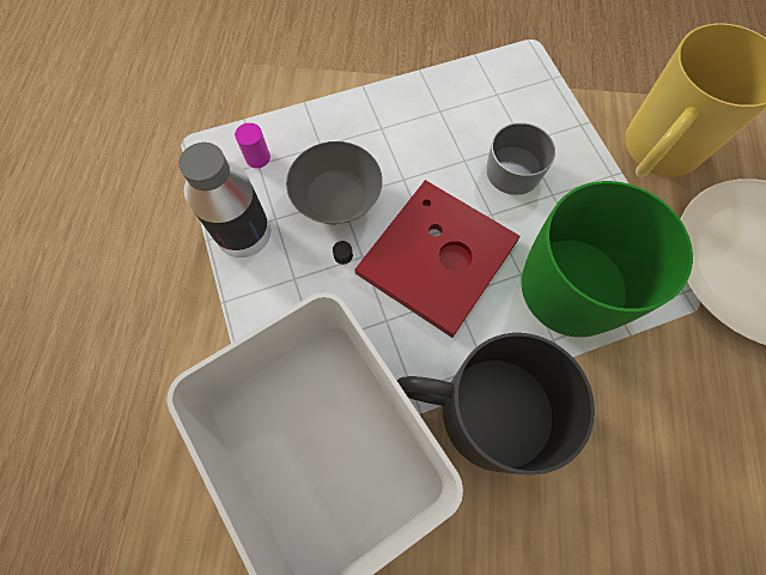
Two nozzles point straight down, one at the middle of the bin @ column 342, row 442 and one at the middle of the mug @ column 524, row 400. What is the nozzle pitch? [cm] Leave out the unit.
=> 13.2
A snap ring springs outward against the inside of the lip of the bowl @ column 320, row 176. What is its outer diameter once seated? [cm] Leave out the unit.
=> 7.8
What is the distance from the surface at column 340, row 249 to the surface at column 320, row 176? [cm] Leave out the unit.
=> 7.7
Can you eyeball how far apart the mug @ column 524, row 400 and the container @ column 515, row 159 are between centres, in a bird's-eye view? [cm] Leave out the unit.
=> 21.7
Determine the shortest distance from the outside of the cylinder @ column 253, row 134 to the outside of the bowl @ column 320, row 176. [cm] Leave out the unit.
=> 3.5
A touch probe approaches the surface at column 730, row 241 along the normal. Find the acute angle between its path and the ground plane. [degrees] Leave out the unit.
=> 90
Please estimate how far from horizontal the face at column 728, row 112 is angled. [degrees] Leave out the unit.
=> 88
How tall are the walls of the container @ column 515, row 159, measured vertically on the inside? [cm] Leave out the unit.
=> 2.9
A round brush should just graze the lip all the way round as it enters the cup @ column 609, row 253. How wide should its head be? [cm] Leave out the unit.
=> 9.2
